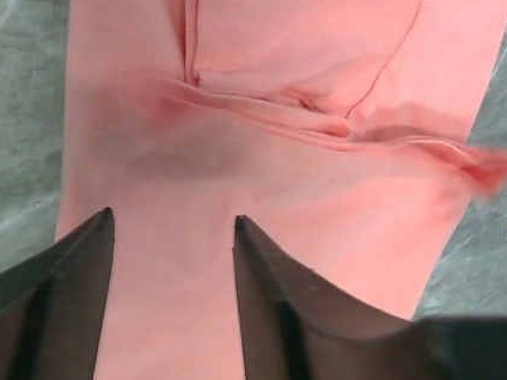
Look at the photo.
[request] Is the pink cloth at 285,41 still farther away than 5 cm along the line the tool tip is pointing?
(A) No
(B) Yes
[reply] (B) Yes
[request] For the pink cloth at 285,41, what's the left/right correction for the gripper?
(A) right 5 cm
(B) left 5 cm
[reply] (A) right 5 cm
